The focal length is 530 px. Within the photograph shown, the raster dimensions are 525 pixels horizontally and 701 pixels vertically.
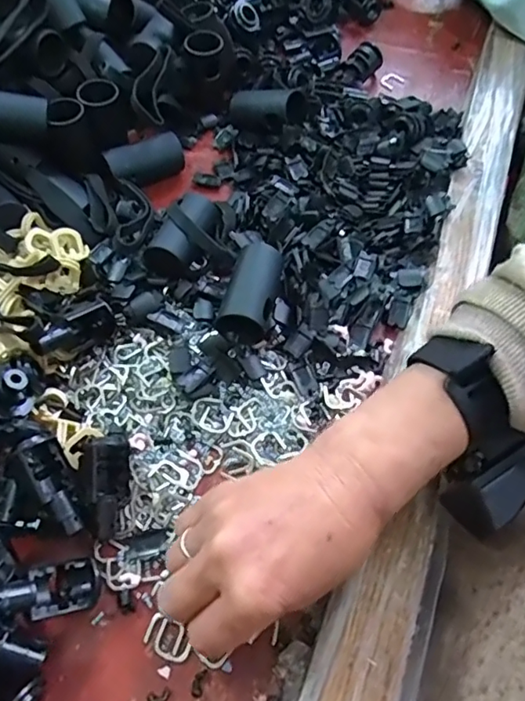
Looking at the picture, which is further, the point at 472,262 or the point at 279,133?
the point at 279,133

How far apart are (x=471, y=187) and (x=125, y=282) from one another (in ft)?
0.892

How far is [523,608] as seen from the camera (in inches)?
10.33

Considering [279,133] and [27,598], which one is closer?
[27,598]

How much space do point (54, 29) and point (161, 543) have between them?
384mm

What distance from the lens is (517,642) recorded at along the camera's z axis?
25.3cm

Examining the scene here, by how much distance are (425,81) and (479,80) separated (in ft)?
0.168

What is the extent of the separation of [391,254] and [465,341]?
0.142 metres

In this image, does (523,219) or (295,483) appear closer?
(295,483)

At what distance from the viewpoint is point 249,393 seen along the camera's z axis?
33.6cm

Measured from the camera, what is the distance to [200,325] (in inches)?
13.99

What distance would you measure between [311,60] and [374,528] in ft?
1.429

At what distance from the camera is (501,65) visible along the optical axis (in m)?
0.494

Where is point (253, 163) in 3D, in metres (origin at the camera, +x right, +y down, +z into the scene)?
(-0.007, -0.150, 0.428)

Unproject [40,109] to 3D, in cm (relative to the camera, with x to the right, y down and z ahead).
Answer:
(-15.9, -17.3, 38.2)

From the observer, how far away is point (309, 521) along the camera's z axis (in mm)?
231

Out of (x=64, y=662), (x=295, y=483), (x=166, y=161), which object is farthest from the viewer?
(x=166, y=161)

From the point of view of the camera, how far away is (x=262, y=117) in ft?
1.417

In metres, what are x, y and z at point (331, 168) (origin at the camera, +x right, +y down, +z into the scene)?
(0.053, -0.139, 0.406)

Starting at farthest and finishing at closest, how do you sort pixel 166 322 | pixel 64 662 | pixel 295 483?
1. pixel 166 322
2. pixel 64 662
3. pixel 295 483

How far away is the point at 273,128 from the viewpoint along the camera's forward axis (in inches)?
16.90

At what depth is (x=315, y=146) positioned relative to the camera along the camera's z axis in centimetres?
41.5

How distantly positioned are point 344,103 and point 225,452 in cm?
31.5
